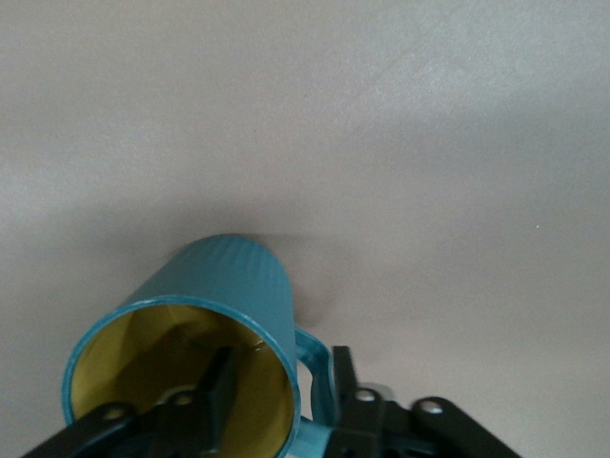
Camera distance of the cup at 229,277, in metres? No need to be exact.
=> 0.15 m
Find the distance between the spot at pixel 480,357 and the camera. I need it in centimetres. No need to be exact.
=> 22 cm
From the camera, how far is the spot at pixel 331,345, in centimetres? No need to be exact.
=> 22 cm
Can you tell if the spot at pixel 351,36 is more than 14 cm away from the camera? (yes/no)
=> yes
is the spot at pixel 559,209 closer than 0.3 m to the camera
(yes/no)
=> yes
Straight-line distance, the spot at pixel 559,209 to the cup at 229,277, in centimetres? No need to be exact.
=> 18 cm
